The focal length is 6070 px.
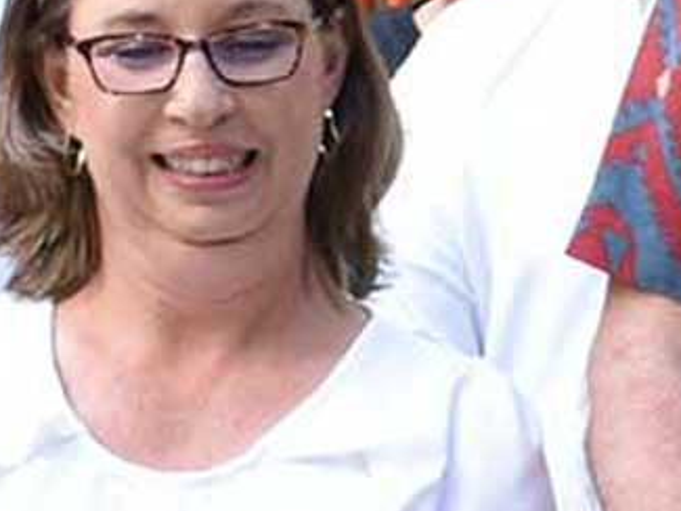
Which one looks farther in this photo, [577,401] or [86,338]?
[577,401]

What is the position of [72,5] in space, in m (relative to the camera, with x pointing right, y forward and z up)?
(-0.23, 5.21, 0.21)

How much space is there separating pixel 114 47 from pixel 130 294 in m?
0.23

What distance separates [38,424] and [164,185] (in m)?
0.24

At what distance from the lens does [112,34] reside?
512 centimetres

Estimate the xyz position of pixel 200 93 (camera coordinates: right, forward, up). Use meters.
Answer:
(-0.12, 5.06, 0.14)

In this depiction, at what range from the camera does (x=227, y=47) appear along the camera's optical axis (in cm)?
510

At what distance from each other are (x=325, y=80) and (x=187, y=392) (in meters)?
0.34

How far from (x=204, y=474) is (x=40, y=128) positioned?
52 centimetres

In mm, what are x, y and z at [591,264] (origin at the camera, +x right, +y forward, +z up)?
(205, 4965, -8)

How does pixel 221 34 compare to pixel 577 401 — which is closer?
pixel 221 34

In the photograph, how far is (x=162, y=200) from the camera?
16.8 feet

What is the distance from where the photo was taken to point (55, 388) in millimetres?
5105

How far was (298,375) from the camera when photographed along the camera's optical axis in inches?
203

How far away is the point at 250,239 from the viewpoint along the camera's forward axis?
5.15m

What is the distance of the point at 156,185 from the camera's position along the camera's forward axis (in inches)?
202

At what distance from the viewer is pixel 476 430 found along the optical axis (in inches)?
201

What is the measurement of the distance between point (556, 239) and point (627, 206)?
142 cm

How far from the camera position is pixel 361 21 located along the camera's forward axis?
540cm

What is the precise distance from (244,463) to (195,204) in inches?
9.4
